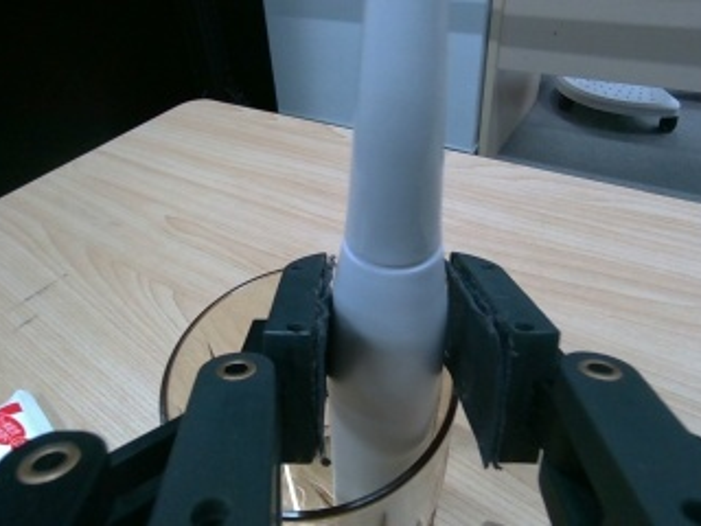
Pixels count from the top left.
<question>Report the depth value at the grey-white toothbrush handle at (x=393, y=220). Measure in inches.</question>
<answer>The depth is 3.1 in.</answer>
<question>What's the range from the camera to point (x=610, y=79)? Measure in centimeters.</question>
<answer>Looks like 112.2 cm.</answer>
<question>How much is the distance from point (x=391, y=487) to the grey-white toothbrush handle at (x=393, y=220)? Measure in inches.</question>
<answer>~1.8 in</answer>
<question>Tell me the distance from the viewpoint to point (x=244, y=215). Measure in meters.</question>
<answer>Looks like 0.354 m.</answer>
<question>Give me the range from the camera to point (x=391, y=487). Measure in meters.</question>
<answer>It's roughly 0.081 m from the lens.</answer>
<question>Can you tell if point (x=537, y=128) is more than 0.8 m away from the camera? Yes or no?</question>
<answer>Yes</answer>
